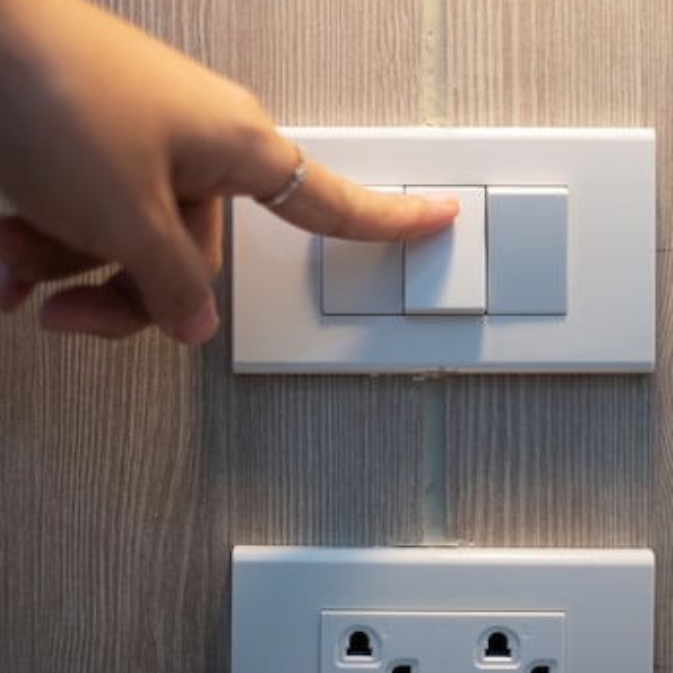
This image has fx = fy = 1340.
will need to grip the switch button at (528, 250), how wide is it around 2.2cm
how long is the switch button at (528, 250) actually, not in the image around 3.6cm
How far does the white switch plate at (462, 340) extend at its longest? around 12.1cm
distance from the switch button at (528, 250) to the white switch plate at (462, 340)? around 3.2cm
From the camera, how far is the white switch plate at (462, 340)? around 38.2cm
